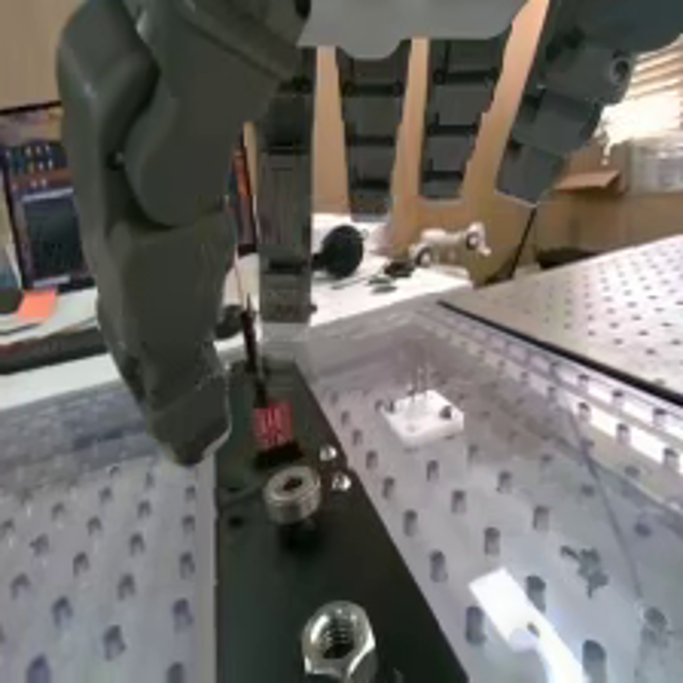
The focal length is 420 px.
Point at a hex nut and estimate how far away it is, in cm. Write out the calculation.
Pixel: (339, 638)
Endpoints: (303, 641), (373, 641)
Size in pixels = 373 - 303 = 70 px
Physical size ≈ 1.9 cm
Depth = focal length * physical size / size in pixels = 420 * 1.9 / 70 = 11.4 cm
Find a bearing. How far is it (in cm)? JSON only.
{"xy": [294, 492], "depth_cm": 17.0}
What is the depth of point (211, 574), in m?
0.174
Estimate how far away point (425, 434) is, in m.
0.233
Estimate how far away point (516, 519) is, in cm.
17.4
